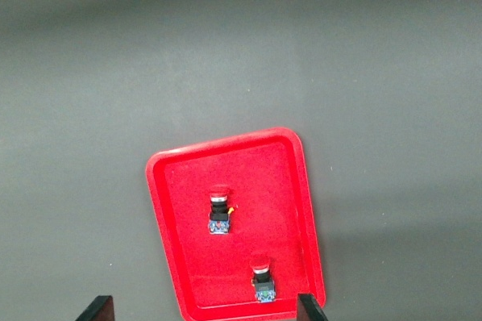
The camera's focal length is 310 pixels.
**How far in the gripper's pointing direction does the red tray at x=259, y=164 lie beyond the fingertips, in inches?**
Approx. 14.8 in

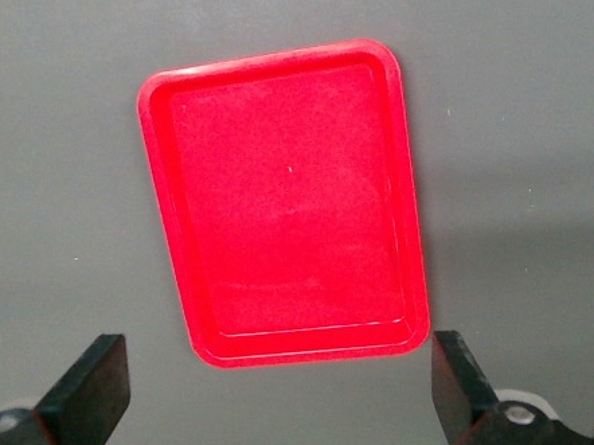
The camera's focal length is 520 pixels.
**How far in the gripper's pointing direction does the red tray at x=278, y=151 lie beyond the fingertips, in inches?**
Approx. 15.2 in

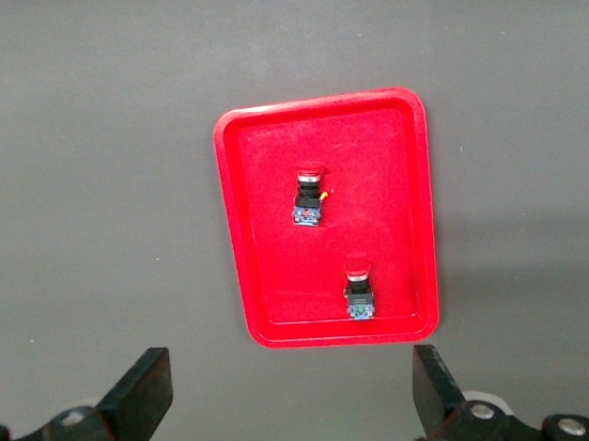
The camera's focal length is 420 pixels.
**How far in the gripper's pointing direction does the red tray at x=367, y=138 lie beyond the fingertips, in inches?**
Approx. 14.8 in

